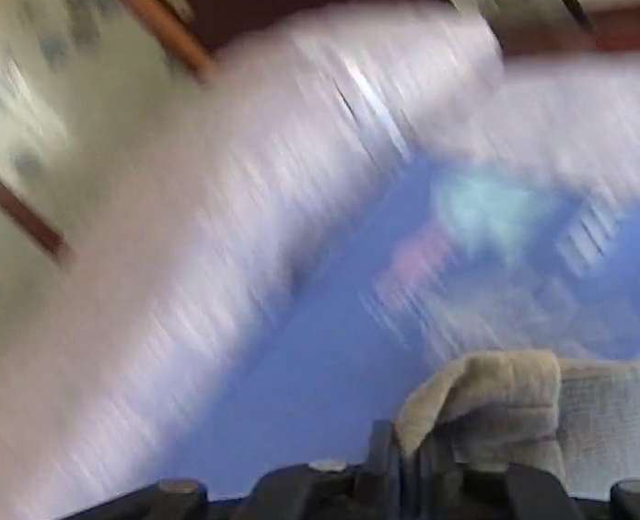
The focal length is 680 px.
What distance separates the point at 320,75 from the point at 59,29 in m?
1.394

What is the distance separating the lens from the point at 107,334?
0.822m

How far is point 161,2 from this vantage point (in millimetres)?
1913

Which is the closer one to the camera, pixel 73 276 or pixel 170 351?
pixel 170 351

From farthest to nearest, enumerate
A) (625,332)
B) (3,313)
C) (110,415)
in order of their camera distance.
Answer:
1. (3,313)
2. (110,415)
3. (625,332)

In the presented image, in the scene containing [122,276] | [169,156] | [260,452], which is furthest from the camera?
[169,156]

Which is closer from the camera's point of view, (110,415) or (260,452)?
(260,452)

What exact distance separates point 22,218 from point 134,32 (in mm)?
628

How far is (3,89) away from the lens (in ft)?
5.956

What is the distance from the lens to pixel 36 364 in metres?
1.038

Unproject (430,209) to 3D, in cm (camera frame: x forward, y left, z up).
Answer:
(64.0, -10.3, 4.7)

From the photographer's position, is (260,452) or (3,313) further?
(3,313)

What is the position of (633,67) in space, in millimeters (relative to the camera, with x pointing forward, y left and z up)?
(545, -270, 171)

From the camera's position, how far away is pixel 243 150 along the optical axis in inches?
29.60

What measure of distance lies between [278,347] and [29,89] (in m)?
1.530

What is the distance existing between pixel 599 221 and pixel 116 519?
423 millimetres

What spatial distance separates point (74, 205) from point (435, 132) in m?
1.468

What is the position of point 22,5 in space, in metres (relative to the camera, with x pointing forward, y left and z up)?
(1.784, 0.880, 0.728)

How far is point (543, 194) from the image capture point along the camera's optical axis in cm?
51.8

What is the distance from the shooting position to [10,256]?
75.93 inches

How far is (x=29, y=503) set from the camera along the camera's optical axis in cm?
70.1

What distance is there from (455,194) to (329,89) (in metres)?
0.214

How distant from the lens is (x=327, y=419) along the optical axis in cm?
53.3
